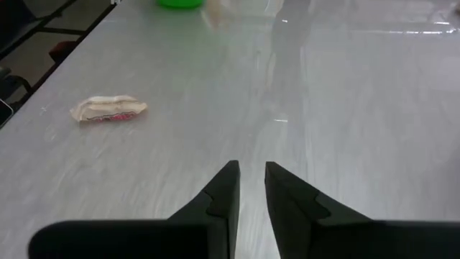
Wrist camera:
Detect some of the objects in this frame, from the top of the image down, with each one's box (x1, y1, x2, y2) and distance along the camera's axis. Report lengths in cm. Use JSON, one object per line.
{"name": "black chair", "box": [0, 67, 34, 112], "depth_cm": 27.8}
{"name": "white candy wrapper", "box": [70, 96, 147, 122], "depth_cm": 25.3}

